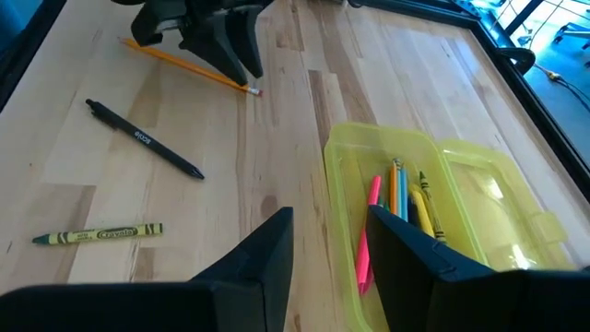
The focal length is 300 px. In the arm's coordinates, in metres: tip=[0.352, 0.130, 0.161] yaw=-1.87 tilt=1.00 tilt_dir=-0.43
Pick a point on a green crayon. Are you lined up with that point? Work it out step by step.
Green crayon: pixel (98, 234)
Where the gripper would land if it went straight down: (270, 310)
Gap right in the picture ≈ -0.145 m
Gap up in the picture ≈ 0.046 m
Picture right, in the arm's axes = (cos(yaw), sin(yaw)) = (cos(-1.87), sin(-1.87)) = (-0.295, -0.956)
Picture up, in the arm's axes = (-sin(yaw), cos(yaw)) = (0.956, -0.295)
Move = gap right * picture right + gap up * picture up = -0.145 * (-0.295, -0.956) + 0.046 * (0.956, -0.295) = (0.087, 0.125) m
Target = tip + move = (0.352, 0.130) + (0.087, 0.125) = (0.439, 0.255) m
Length of the move = sqrt(0.087^2 + 0.125^2) = 0.152 m
Lined up (within 0.02 m)? 0.152 >= 0.02, so no
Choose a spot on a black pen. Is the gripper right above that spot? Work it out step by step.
Black pen: pixel (144, 138)
Where the gripper would land if it went straight down: (270, 310)
Gap right in the picture ≈ -0.138 m
Gap up in the picture ≈ 0.147 m
Picture right, in the arm's axes = (cos(yaw), sin(yaw)) = (cos(-1.87), sin(-1.87)) = (-0.295, -0.956)
Picture up, in the arm's axes = (-sin(yaw), cos(yaw)) = (0.956, -0.295)
Move = gap right * picture right + gap up * picture up = -0.138 * (-0.295, -0.956) + 0.147 * (0.956, -0.295) = (0.181, 0.089) m
Target = tip + move = (0.352, 0.130) + (0.181, 0.089) = (0.533, 0.219) m
Length of the move = sqrt(0.181^2 + 0.089^2) = 0.202 m
Lined up (within 0.02 m)? 0.202 >= 0.02, so no
